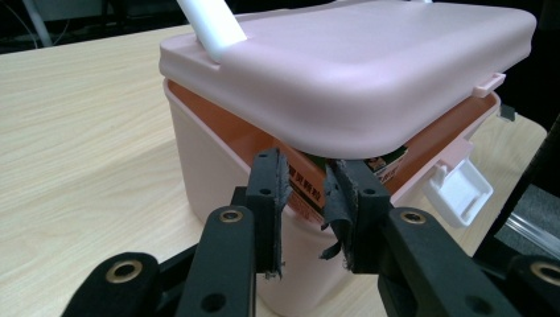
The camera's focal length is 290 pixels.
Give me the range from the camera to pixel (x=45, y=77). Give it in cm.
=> Pixel (x=45, y=77) sits about 38.7 centimetres away.
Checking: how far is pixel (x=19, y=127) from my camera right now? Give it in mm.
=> The camera is 314 millimetres from pixel (x=19, y=127).
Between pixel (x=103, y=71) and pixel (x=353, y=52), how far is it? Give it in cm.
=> Around 42.4 centimetres, point to point.
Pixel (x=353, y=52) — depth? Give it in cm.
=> It's 11.2 centimetres away.
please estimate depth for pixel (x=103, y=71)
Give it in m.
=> About 0.413 metres.
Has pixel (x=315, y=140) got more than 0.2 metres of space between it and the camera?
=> no
